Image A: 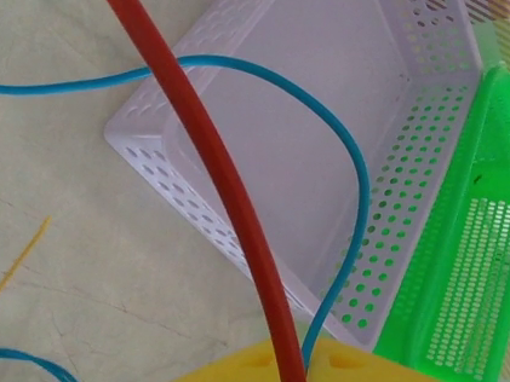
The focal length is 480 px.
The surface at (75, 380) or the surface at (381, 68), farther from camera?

surface at (381, 68)

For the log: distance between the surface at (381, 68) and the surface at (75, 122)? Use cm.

33.2

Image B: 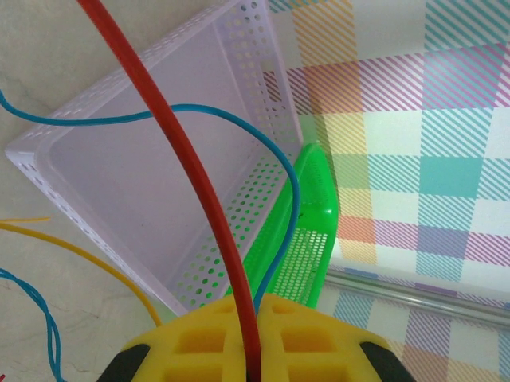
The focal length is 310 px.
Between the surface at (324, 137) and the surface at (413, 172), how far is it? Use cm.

16.7

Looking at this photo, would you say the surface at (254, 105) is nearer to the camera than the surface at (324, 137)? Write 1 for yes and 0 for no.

1

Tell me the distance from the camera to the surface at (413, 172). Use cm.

55.3

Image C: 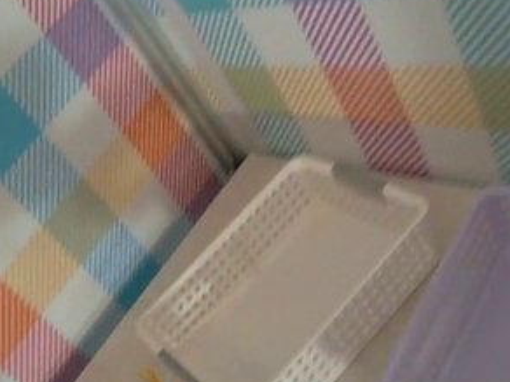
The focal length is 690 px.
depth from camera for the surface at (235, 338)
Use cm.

80.9

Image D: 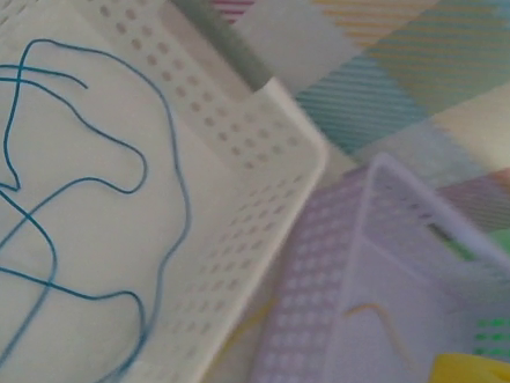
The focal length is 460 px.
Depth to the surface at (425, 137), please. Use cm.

42.9

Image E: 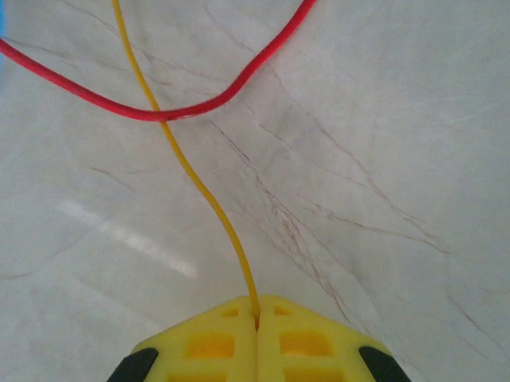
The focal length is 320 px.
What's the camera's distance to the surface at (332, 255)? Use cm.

10.1

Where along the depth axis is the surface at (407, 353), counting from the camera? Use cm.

10.3

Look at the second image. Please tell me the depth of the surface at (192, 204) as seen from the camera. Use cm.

42.7

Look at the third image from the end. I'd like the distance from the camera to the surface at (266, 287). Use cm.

84.3

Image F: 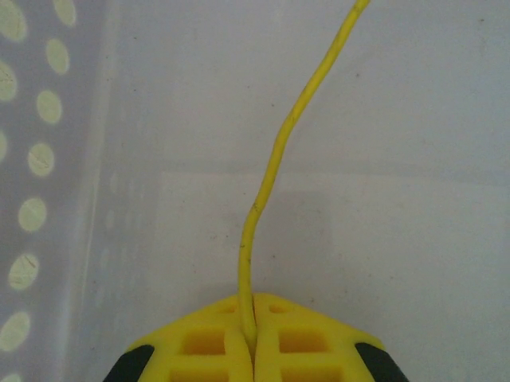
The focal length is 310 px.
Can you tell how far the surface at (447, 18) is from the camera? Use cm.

10.1

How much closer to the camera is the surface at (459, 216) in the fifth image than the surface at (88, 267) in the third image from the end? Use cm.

17.3

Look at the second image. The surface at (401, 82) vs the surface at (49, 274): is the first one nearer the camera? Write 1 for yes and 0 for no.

0

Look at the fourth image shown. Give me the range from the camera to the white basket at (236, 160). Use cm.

34.5

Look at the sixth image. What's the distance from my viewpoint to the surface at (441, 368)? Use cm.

8.9

